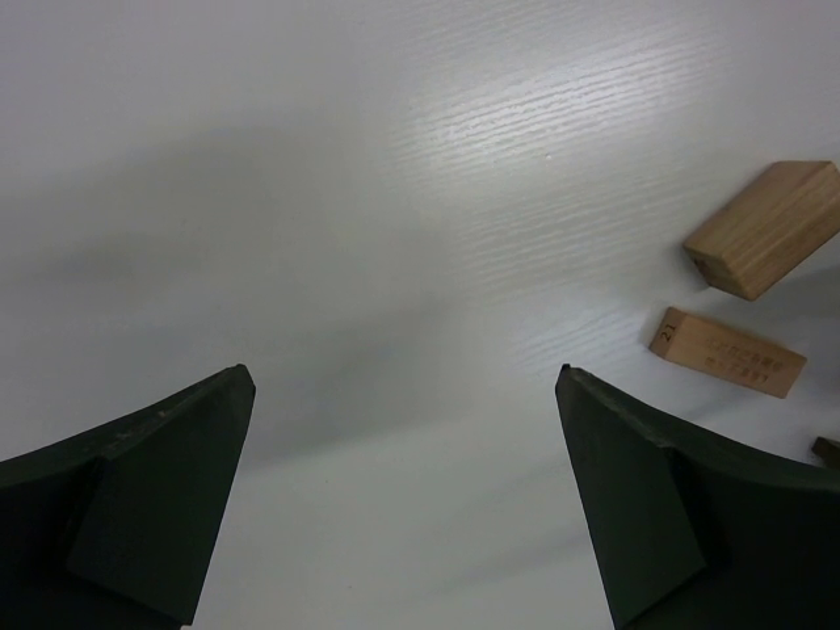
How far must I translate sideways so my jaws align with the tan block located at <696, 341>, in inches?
right 5.4 inches
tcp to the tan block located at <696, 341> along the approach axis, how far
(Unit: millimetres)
66 millimetres
